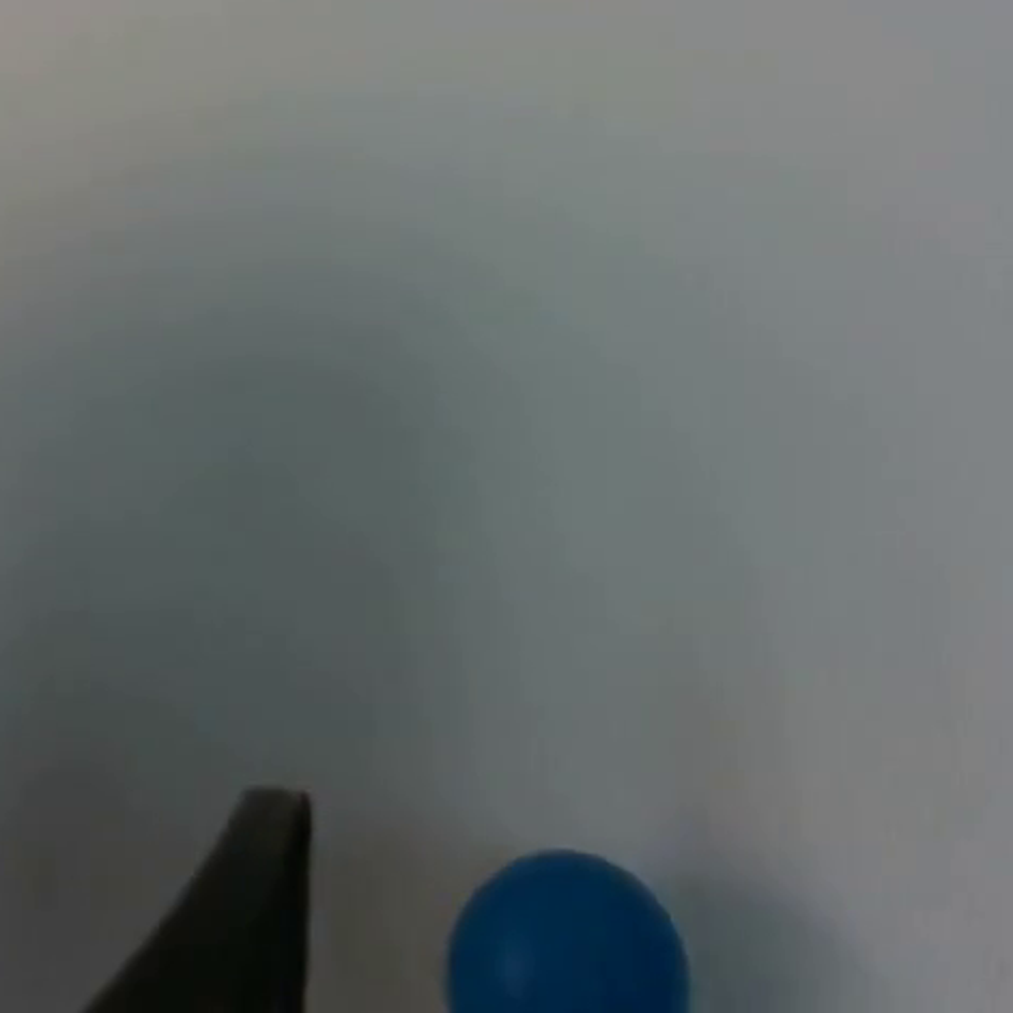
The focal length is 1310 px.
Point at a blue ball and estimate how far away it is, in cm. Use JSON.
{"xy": [564, 932], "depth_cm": 23.1}
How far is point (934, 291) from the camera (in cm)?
32.8
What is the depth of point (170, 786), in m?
0.275
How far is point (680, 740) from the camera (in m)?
0.281
